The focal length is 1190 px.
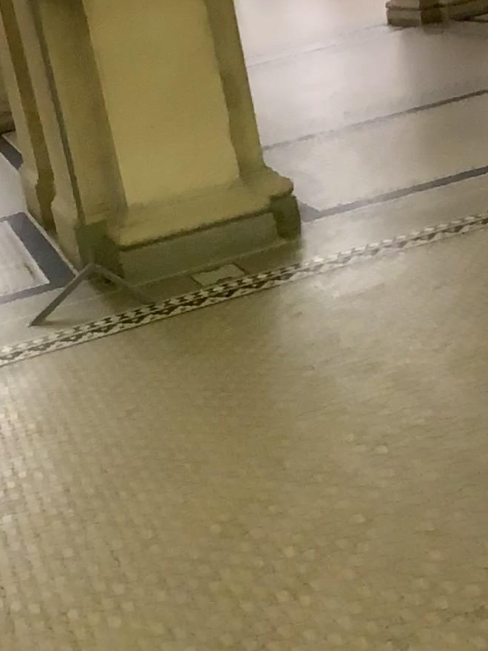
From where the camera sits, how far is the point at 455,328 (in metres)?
3.90

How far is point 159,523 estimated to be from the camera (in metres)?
3.06

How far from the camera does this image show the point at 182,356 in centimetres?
414

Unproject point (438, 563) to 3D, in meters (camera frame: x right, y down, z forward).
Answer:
(0.41, 0.50, 2.69)

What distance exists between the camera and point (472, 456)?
3.09m

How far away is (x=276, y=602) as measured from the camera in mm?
2653

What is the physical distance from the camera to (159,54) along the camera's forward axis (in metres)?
4.85

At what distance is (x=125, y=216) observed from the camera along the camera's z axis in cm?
491

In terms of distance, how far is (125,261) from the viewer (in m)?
4.79

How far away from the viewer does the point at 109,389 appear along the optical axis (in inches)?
156
